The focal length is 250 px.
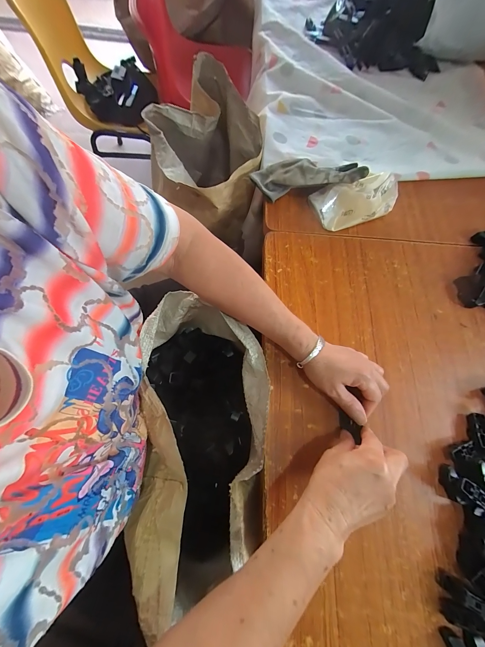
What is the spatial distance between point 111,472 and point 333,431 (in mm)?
289

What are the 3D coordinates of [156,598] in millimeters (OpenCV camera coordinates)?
(-99, 316, 289)

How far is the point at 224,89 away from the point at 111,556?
0.97m

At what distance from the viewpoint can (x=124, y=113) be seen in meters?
0.91

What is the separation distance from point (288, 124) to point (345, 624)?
839 mm

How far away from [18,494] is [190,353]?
0.31 metres

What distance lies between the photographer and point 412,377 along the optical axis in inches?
15.89

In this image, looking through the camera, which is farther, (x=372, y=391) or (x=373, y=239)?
(x=373, y=239)

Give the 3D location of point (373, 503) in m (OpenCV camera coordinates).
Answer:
(0.134, 0.184, 0.259)

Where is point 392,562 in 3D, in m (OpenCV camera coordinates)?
(0.191, 0.303, 0.320)

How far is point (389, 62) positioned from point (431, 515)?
39.29 inches

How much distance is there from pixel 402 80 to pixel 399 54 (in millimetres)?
68

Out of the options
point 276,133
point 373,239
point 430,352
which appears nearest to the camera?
point 430,352

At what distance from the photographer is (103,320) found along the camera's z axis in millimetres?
249

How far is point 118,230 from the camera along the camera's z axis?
0.736 feet

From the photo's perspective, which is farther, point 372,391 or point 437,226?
point 437,226

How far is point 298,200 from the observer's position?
0.50 m

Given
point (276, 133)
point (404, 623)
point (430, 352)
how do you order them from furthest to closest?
1. point (276, 133)
2. point (430, 352)
3. point (404, 623)

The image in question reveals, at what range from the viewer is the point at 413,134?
581 millimetres

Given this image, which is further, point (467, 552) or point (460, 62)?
point (460, 62)

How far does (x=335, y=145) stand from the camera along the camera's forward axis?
54.7cm

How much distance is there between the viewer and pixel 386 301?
0.44m

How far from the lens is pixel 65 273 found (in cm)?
19.5
